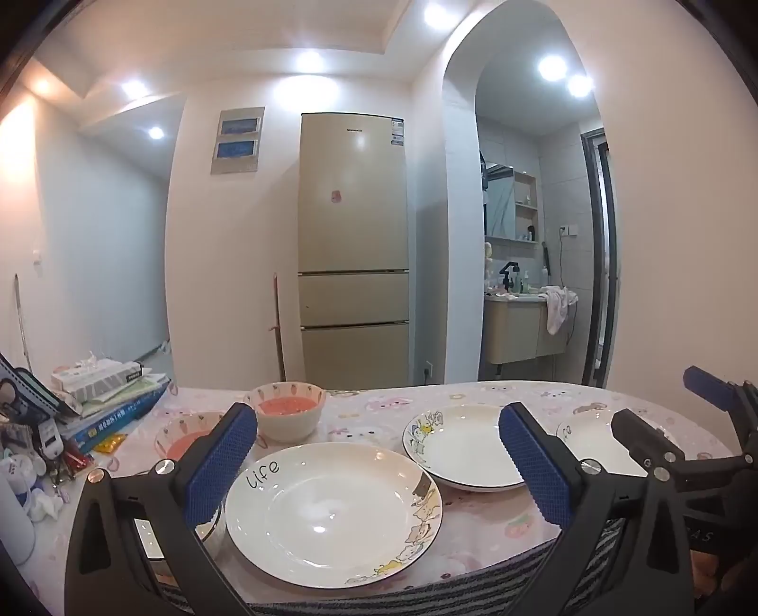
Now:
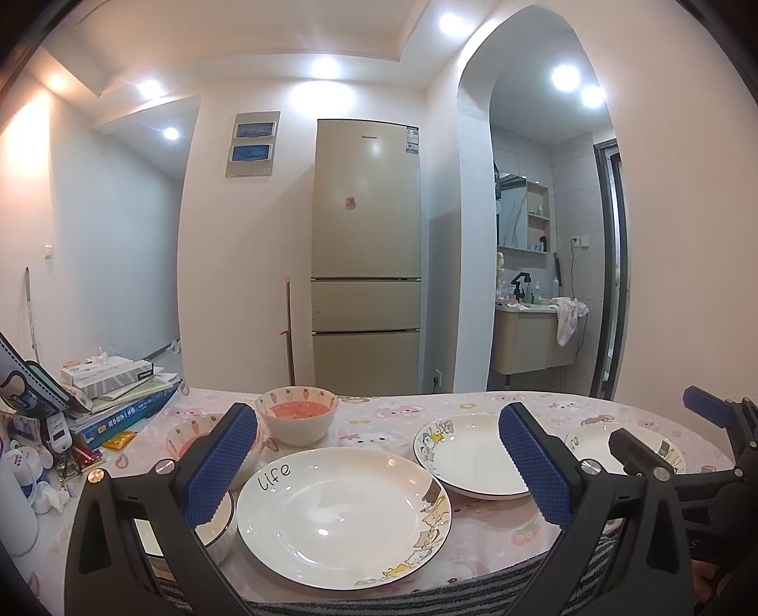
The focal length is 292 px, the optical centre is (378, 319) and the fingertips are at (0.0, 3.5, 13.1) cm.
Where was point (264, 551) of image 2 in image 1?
[254, 551]
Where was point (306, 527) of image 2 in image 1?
[296, 525]
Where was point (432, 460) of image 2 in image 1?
[422, 453]
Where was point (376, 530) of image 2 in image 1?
[367, 526]
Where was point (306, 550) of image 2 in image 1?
[296, 548]
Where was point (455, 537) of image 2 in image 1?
[446, 531]
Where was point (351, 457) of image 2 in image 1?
[339, 452]
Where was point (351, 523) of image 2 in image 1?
[341, 520]
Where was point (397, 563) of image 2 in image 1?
[388, 559]
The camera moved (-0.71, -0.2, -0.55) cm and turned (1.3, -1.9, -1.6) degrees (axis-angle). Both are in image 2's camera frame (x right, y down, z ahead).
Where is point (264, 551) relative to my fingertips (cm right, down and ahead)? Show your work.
Match in image 1: (254, 551)
Lens distortion: too large to triangulate
Depth by eye: about 18.2 cm
Right of the camera: about -10.1 cm
Down from the camera: about 20.6 cm
Offset = (right, down, depth) - fingertips = (-10.1, 20.6, 18.2) - (0.0, 3.5, 13.1) = (-10.1, 17.1, 5.1) cm
Would closing now pinch that exact spot? no
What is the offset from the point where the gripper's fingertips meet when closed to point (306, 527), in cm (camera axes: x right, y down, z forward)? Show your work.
Match in image 1: (296, 525)
Lens distortion: too large to triangulate
Depth by eye: about 22.4 cm
Right of the camera: about -7.0 cm
Down from the camera: about 20.2 cm
Offset = (right, down, depth) - fingertips = (-7.0, 20.2, 22.4) - (0.0, 3.5, 13.1) = (-7.0, 16.7, 9.3) cm
Would closing now pinch that exact spot? no
